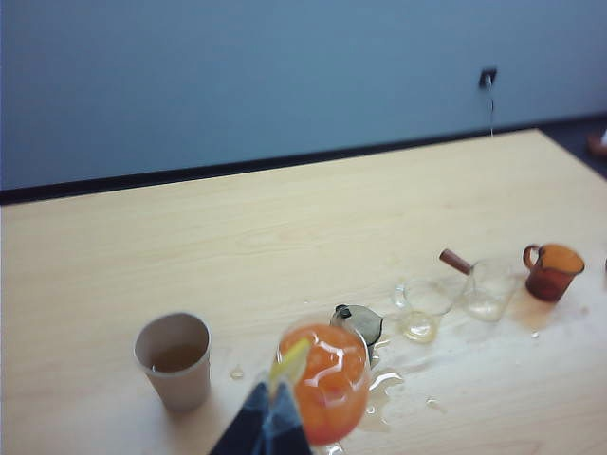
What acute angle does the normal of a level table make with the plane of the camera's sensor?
41 deg.
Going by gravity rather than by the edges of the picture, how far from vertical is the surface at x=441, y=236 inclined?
90 deg.
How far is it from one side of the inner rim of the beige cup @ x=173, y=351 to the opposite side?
0.069 m.
